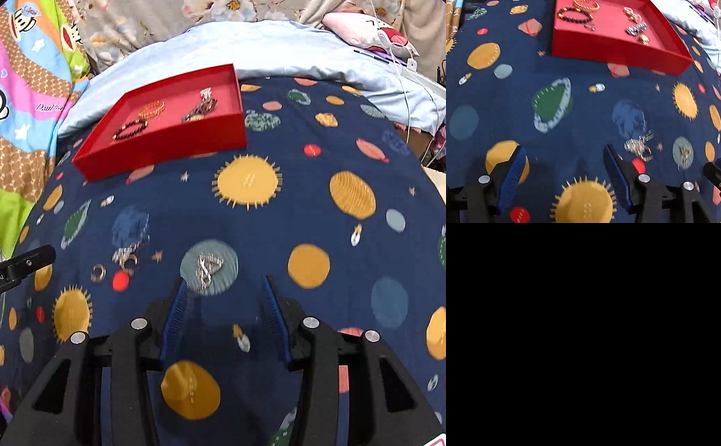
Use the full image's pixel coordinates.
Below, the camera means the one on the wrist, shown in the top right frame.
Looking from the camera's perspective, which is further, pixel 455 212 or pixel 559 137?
pixel 559 137

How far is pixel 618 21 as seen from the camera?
0.991ft

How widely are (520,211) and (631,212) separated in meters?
0.111

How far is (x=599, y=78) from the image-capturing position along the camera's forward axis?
216 mm

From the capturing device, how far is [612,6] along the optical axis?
0.335 meters

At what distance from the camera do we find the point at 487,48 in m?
0.197

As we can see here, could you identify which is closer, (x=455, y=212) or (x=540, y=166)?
(x=455, y=212)

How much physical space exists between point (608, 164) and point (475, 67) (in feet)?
0.670

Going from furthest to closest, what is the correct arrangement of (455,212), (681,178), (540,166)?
(681,178) → (540,166) → (455,212)

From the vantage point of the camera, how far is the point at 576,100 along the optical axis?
192 mm

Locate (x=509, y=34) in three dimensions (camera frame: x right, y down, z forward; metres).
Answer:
(-0.119, -0.128, 0.220)

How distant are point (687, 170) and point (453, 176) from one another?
29.7cm

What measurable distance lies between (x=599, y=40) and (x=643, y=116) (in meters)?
0.115

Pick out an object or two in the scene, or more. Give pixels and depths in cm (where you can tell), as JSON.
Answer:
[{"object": "dark beaded bracelet", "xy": [575, 14]}, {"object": "red tray", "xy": [615, 51], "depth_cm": 21.0}, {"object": "dark blue planet-print bedspread", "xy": [511, 98], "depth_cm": 17.3}, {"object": "gold bracelet", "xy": [587, 3]}]

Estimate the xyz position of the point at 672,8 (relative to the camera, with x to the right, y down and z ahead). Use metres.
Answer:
(0.319, -0.343, 0.405)

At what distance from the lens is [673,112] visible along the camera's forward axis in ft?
0.736

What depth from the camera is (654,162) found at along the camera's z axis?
0.182 meters

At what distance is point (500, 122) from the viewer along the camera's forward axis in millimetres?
158
